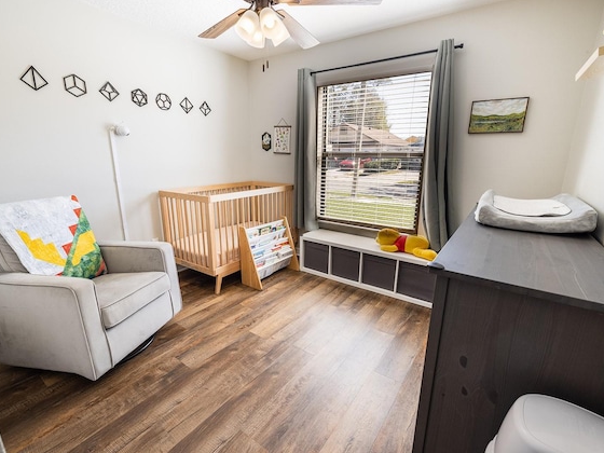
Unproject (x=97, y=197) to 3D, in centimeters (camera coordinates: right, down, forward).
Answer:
(-170, -24, 236)

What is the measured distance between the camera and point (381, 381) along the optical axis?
1596 millimetres

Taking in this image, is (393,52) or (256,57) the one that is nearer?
(393,52)

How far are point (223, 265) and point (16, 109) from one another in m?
1.79

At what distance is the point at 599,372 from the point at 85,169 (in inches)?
120

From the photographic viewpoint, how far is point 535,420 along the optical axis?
2.20 feet

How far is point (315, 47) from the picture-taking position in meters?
2.92

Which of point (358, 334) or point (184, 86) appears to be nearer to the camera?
point (358, 334)

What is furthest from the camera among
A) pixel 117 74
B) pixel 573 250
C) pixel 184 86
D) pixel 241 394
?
pixel 184 86

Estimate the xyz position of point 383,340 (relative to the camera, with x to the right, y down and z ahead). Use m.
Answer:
(0.56, 0.78, 1.94)

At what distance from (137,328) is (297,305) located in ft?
3.83

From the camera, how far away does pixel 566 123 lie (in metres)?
1.92

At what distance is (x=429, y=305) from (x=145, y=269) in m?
2.20

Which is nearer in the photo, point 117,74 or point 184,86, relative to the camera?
point 117,74

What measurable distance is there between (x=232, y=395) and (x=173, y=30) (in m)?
2.98

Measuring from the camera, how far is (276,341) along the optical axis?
1.93 metres

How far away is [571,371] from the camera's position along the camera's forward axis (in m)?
0.76

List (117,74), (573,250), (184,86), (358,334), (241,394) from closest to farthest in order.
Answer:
(573,250)
(241,394)
(358,334)
(117,74)
(184,86)

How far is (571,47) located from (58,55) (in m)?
3.52

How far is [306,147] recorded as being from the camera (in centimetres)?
297

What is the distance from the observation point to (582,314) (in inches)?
28.4

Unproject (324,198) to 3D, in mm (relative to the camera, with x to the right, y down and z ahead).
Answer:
(249, -306, 3157)

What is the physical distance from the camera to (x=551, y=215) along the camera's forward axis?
1.32 metres
